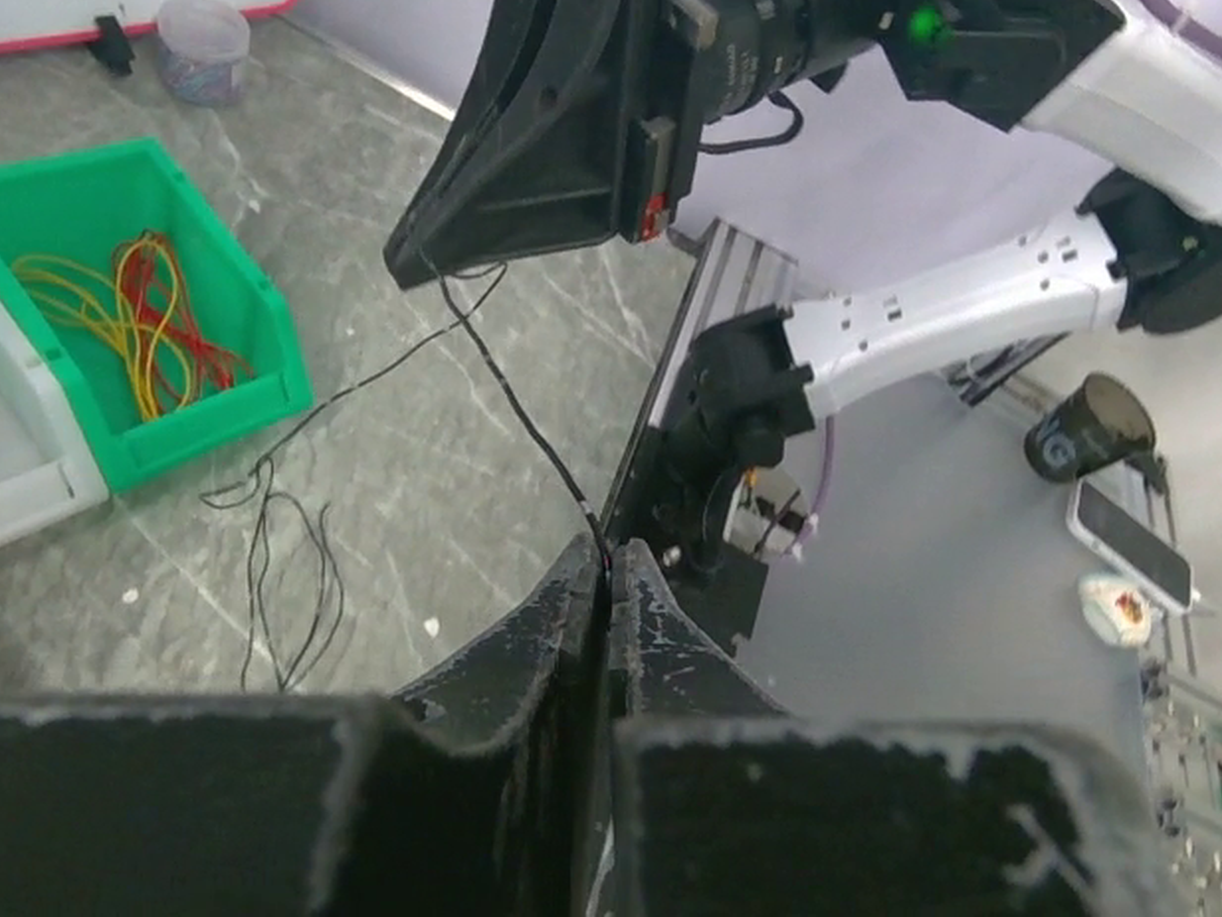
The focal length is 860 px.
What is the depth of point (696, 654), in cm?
9.2
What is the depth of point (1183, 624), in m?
0.819
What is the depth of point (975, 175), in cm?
72.6
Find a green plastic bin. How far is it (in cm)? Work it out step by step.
Location: (64, 204)
Opposite edges: (50, 159), (227, 443)
Size in the image = sqrt((227 - 50)^2 + (443 - 159)^2) = 335 px
Actual size ≈ 18.5 cm
Distance = focal length * actual size / size in the image = 860 * 18.5 / 335 = 47.5 cm
